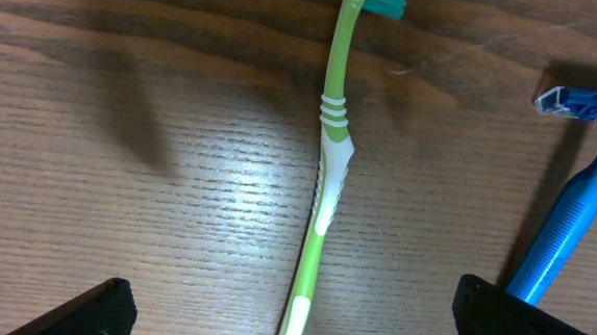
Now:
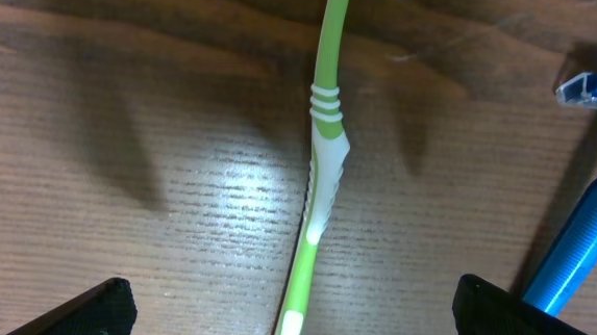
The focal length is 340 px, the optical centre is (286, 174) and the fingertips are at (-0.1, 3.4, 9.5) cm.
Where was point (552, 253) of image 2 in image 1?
[533, 245]
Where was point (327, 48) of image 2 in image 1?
[336, 64]
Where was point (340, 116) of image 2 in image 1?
[346, 122]
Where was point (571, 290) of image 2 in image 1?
[550, 279]
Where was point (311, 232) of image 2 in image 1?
[319, 225]
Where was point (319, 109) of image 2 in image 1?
[328, 116]
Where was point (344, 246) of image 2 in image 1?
[347, 238]
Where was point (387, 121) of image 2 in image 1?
[387, 126]
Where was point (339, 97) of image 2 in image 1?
[345, 106]
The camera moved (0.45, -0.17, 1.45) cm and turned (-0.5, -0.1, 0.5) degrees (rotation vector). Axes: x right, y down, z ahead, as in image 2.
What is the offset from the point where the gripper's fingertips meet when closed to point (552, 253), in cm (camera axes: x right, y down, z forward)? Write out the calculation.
Match in image 1: (533, 245)
Lens distortion: small
Without the rotation = (533, 245) rotated by (0.5, 0.1, -0.5) degrees = (534, 240)
Shift in x = 534 - 552 = -18 px
Pixels from centre = 534 - 286 = 248 px
Depth = (focal length · move right - pixels from centre · move ahead) / shift = (340 · 0.45 - 248 · 1.45) / (-18) = (153 - 359.6) / (-18) = -206.6 / (-18) = 11.5 cm
Right of the camera ≈ 9.2 cm
Down from the camera ≈ 2.7 cm
From the fingertips = (right, down, depth) - fingertips = (9.2, 2.7, 11.5) - (-0.1, 3.4, 9.5) = (9.3, -0.7, 2.0) cm
Would the fingertips close on that exact spot? no
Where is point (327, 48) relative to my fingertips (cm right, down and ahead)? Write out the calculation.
Match in image 1: (336, 64)
Lens distortion: small
Without the rotation = (336, 64) rotated by (0.5, 0.1, -0.5) degrees = (336, 60)
Shift in y = 60 - 48 = 12 px
Pixels from centre = 60 - 174 = -114 px
Depth = (focal length · move down - pixels from centre · move ahead) / shift = (340 · (-0.17) - (-114) · 1.45) / 12 = (-57.8 - (-165.3)) / 12 = 107.5 / 12 = 9.0 cm
Right of the camera = (x - centre x) · depth / focal length = (327 - 286) · 9.0 / 340 = 1.1 cm
Down from the camera = (y - centre y) · depth / focal length = (48 - 174) · 9.0 / 340 = -3.3 cm
From the fingertips = (right, down, depth) - fingertips = (1.1, -3.3, 9.0) - (-0.1, 3.4, 9.5) = (1.2, -6.7, -0.5) cm
Would the fingertips close on that exact spot? no
